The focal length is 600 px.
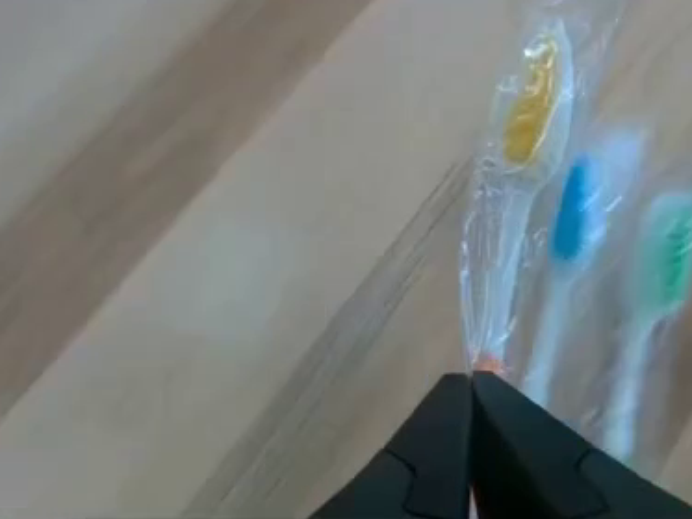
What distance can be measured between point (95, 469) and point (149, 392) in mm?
20

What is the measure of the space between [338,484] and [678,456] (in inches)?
3.32

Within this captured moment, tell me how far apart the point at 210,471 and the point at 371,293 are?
54 millimetres

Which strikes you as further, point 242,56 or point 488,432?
point 242,56

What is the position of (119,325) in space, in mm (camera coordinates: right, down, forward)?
(-51, 15, 142)

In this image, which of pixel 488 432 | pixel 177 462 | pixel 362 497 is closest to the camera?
pixel 362 497

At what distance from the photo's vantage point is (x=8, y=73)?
0.153 metres

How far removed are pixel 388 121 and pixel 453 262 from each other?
0.129ft

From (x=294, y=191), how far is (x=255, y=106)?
0.078 ft

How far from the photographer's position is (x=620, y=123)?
15.5 cm

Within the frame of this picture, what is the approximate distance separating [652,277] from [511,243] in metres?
0.038

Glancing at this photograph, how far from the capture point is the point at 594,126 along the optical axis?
154 mm

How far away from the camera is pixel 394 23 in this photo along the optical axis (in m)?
0.159

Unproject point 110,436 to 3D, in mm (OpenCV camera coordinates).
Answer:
(-51, 39, 138)

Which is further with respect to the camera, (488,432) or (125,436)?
(125,436)

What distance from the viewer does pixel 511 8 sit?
0.161 metres

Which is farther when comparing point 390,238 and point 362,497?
point 390,238

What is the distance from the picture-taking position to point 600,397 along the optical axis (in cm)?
14.0

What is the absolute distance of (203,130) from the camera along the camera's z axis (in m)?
0.152

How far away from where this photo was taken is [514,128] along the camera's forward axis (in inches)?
6.04

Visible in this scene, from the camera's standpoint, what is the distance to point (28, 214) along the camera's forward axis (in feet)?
0.481

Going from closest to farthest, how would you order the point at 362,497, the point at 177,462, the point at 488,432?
the point at 362,497
the point at 488,432
the point at 177,462

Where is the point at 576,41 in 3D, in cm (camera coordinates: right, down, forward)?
(6.3, -5.9, 15.9)
